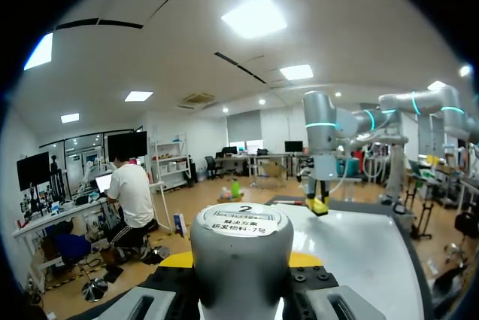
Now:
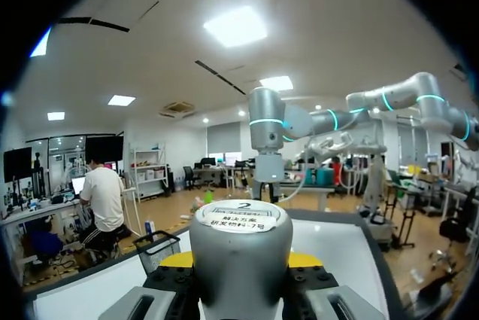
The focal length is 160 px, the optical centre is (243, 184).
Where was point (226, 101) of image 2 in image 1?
[246, 90]
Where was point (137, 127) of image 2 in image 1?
[156, 121]
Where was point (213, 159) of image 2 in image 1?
[234, 147]
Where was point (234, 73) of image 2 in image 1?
[254, 63]
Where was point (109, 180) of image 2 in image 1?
[138, 176]
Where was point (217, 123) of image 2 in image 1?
[237, 112]
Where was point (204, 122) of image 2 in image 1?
[223, 111]
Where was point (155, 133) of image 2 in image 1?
[174, 125]
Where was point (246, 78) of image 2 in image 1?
[266, 68]
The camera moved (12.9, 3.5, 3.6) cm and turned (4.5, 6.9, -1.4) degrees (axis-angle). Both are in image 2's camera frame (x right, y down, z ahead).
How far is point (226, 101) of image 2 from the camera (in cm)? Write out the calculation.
Match in image 1: (246, 90)
Lens distortion: too large to triangulate
Estimated depth ≈ 376.4 cm
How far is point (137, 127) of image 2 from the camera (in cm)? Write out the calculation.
Match in image 1: (156, 121)
Lens distortion: too large to triangulate
Estimated depth ≈ 391.5 cm
